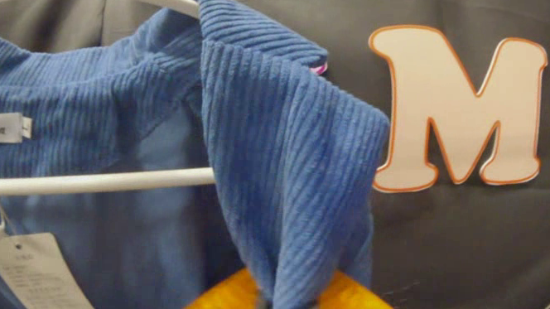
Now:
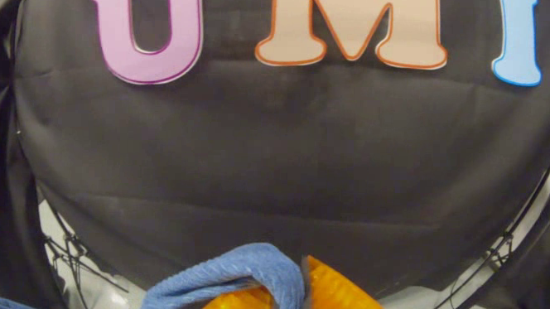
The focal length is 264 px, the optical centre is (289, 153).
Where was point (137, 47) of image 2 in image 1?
hidden
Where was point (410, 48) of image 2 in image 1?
[510, 165]
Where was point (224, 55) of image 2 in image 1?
hidden
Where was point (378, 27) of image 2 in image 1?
[486, 148]
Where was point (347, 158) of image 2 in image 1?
[442, 267]
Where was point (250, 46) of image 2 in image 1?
[364, 172]
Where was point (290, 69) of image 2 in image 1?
[401, 193]
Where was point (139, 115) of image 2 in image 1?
hidden
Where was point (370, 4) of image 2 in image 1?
[481, 124]
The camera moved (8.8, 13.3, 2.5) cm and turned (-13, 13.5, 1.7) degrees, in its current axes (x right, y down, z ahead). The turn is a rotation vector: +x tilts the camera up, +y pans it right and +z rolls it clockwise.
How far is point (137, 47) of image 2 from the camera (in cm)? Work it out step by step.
Same point in image 1: hidden, so can't triangulate
Depth ~ 42.3 cm
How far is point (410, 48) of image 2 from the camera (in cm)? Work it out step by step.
Same point in image 1: (510, 165)
Lens distortion: too large to triangulate
Depth ~ 39.4 cm
